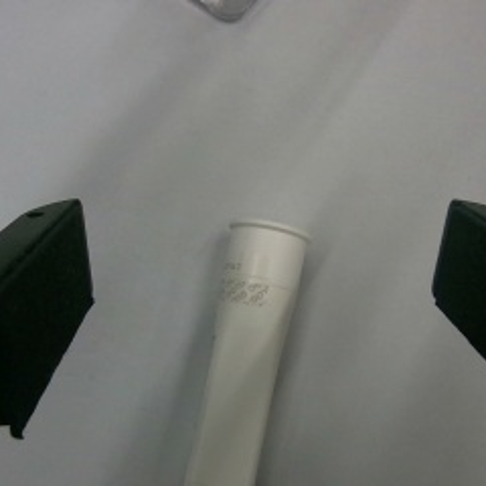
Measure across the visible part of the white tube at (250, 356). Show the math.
True size ≈ 2.0 cm
Edge pixels: (213, 350), (279, 362)
Size in the image = √((279 - 213)² + (362 - 350)²) = 67 px
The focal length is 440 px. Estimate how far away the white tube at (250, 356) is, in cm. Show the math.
Distance = focal length × true size / size in the image = 440 × 2.0 / 67 = 13.1 cm
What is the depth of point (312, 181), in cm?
16.1
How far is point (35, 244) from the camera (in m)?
0.080
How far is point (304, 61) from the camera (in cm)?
17.1
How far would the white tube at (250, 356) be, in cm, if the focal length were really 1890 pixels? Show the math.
Distance = focal length × true size / size in the image = 1890 × 2.0 / 67 = 56.4 cm
